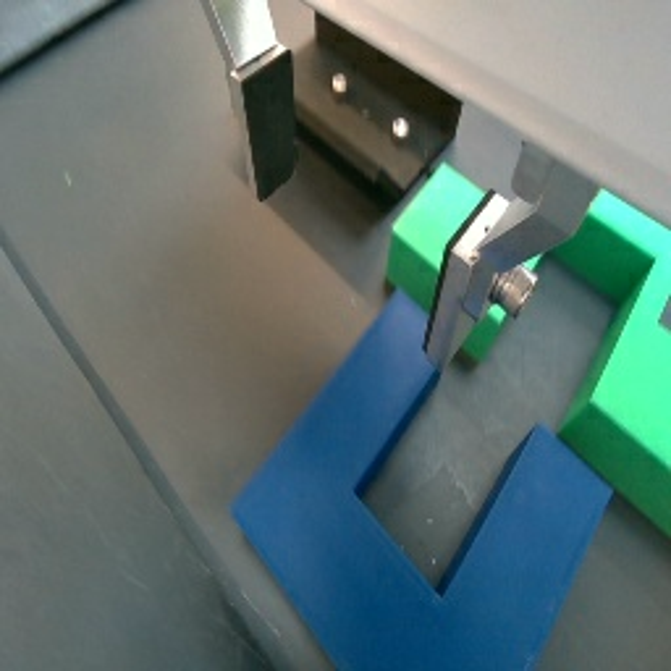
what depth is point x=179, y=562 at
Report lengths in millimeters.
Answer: Roughly 155 millimeters
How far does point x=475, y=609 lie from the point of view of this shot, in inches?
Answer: Roughly 5.3 inches
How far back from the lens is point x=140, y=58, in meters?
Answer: Roughly 0.302 meters
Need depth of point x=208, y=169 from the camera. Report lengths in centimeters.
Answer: Roughly 25.7 centimeters
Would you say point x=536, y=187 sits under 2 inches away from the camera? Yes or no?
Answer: No
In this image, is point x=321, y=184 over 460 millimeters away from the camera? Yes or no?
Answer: No
